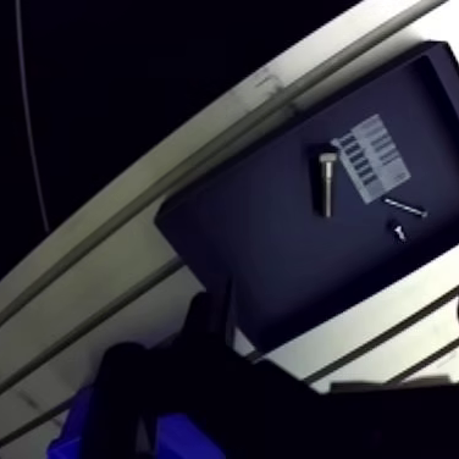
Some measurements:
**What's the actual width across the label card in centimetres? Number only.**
4

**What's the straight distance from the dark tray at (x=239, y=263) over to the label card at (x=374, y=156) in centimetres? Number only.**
12

